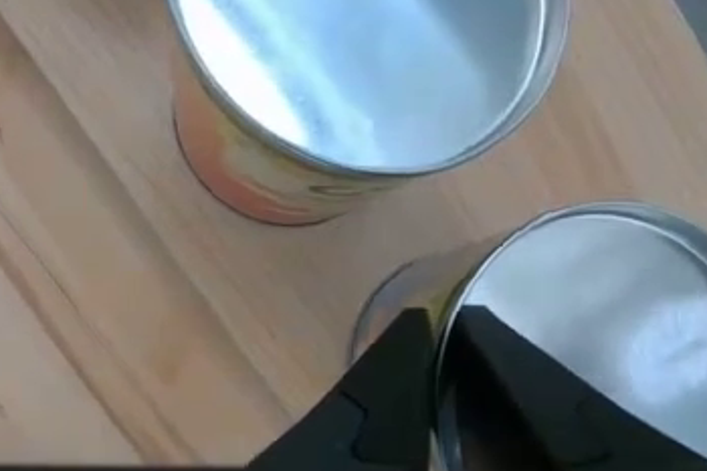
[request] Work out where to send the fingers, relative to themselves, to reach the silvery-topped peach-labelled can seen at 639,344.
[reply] Right 3.6 centimetres, down 0.4 centimetres, forward 0.5 centimetres
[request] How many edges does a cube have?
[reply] Twelve edges
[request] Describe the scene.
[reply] Two cans with shiny metal tops stand on a light wooden surface, seen from above. The upper one has an orange and yellow label. Black gripper fingers reach in from the bottom edge, in front of the lower can.
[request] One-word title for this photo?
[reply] Cans
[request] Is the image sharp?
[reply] No, it is somewhat soft and blurry, with bright glare on the shiny metal.
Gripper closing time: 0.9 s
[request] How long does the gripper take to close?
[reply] 0.9 seconds
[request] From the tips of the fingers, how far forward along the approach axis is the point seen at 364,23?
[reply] 0.6 centimetres
